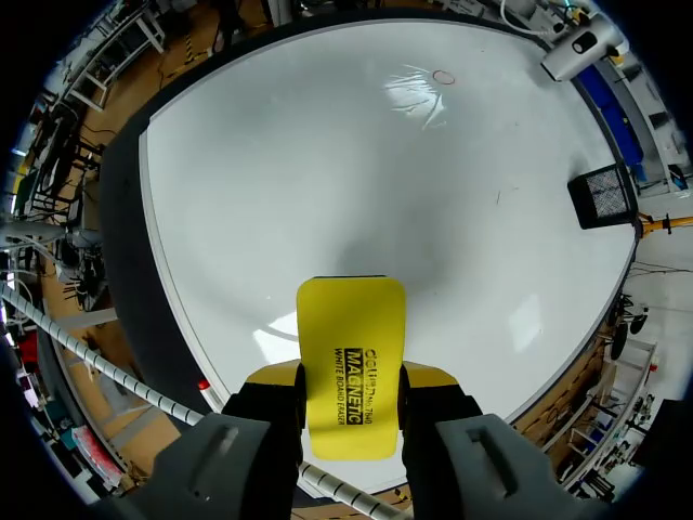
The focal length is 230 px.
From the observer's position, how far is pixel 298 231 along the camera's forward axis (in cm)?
18.1

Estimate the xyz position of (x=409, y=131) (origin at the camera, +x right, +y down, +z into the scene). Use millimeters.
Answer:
(55, -128, 187)

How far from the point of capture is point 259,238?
18.0cm

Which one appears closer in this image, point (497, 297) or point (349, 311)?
point (349, 311)

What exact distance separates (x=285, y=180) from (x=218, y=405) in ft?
0.77

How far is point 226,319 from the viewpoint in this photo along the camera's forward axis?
0.583 feet

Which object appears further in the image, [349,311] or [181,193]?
[181,193]

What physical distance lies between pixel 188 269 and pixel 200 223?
0.04m

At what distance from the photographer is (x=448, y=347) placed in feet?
0.61

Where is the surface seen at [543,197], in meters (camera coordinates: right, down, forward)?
(0.229, -0.081, 0.194)

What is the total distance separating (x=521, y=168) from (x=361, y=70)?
21.3 cm

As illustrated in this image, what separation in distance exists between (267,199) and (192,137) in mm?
137

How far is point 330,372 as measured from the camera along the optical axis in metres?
0.09

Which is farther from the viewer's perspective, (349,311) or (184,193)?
(184,193)

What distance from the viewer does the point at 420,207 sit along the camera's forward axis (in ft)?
0.61

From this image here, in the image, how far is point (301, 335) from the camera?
0.09 metres

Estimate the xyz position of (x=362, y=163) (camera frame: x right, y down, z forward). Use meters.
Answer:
(0.009, -0.089, 0.184)

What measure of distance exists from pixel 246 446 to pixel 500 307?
229mm

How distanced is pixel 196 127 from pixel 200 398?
299mm

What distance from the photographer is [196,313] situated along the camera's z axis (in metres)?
0.18

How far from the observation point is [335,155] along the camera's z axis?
0.602ft
